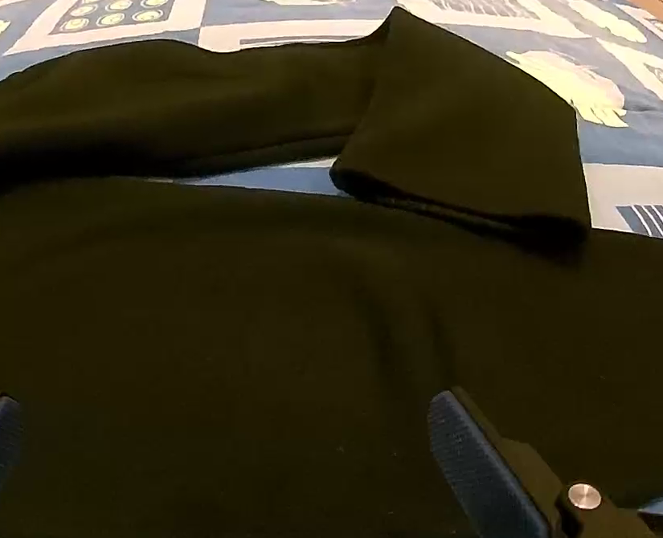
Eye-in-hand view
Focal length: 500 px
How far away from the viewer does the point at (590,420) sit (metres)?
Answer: Around 0.174 meters
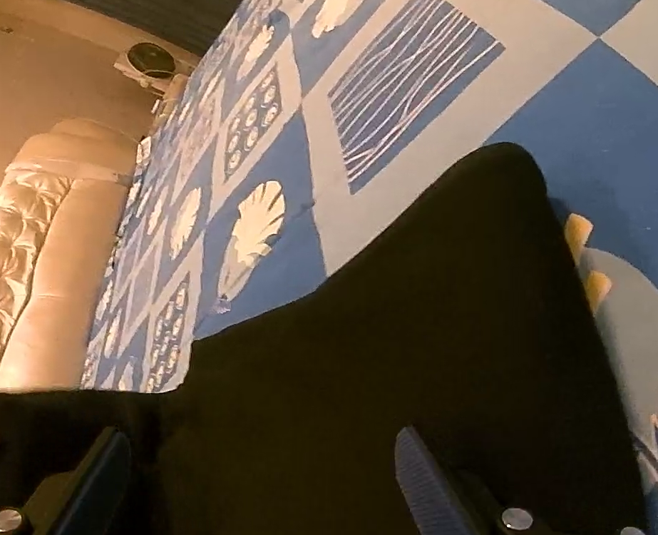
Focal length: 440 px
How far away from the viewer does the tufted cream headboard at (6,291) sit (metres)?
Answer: Around 1.208 meters
